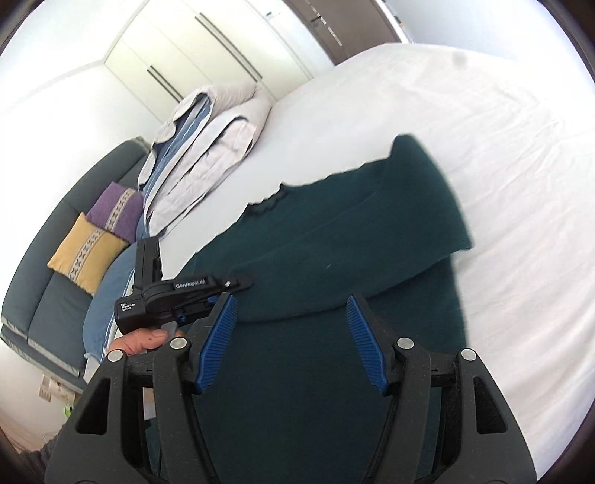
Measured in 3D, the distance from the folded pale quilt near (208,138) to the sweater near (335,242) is 686mm.
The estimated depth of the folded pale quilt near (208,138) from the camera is 722mm.
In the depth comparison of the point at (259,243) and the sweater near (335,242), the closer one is the sweater near (335,242).
